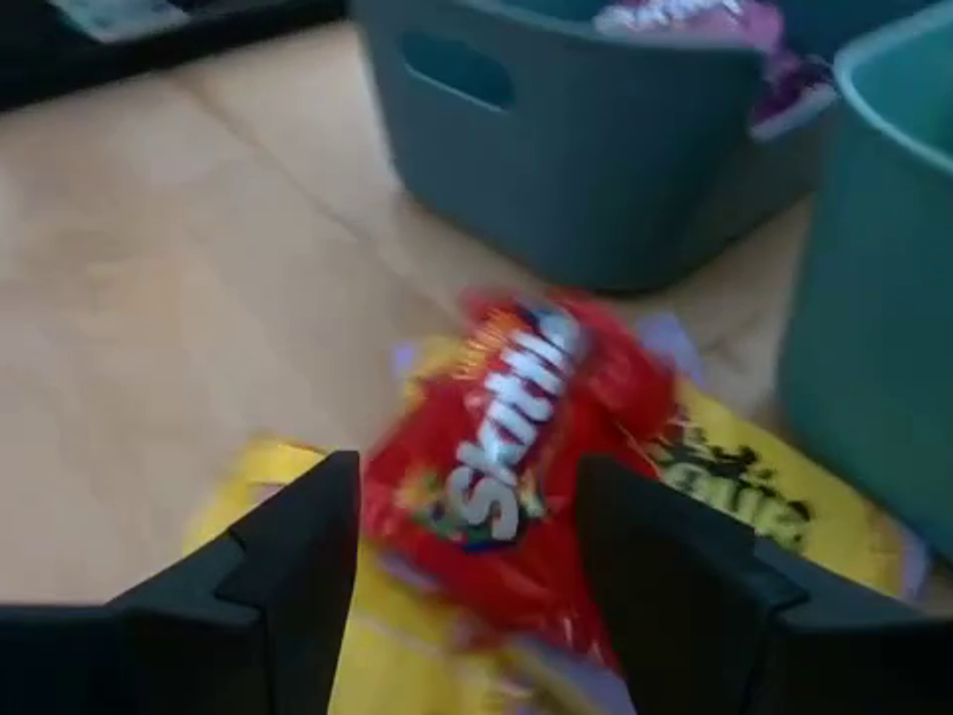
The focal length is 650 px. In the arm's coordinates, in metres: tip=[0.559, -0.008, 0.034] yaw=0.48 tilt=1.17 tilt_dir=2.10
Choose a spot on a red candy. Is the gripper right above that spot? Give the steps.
Red candy: pixel (552, 396)
Going straight down, the gripper lands at: (469, 485)
Offset right in the image: about 0.018 m
Offset up in the image: about 0.019 m
Image right, in the arm's axes = (cos(yaw), sin(yaw)) = (cos(0.48), sin(0.48)) = (0.887, 0.462)
Image up, in the arm's axes = (-sin(yaw), cos(yaw)) = (-0.462, 0.887)
Move = offset right * image right + offset up * image up = 0.018 * (0.887, 0.462) + 0.019 * (-0.462, 0.887) = (0.007, 0.025) m
Goal = tip + move = (0.559, -0.008) + (0.007, 0.025) = (0.566, 0.017) m
Length of the move = sqrt(0.007^2 + 0.025^2) = 0.026 m
Lined up (within 0.02 m)? 0.026 >= 0.02, so no
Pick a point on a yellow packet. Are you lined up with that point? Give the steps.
Yellow packet: pixel (408, 676)
Going straight down, the gripper lands at: (469, 485)
Offset right in the image: about -0.013 m
Offset up in the image: about -0.023 m
Image right, in the arm's axes = (cos(yaw), sin(yaw)) = (cos(0.48), sin(0.48)) = (0.887, 0.462)
Image up, in the arm's axes = (-sin(yaw), cos(yaw)) = (-0.462, 0.887)
Move = offset right * image right + offset up * image up = -0.013 * (0.887, 0.462) + (-0.023) * (-0.462, 0.887) = (-0.001, -0.026) m
Goal = tip + move = (0.559, -0.008) + (-0.001, -0.026) = (0.558, -0.034) m
Length of the move = sqrt((-0.001)^2 + (-0.026)^2) = 0.026 m
Lined up (within 0.02 m)? 0.026 >= 0.02, so no
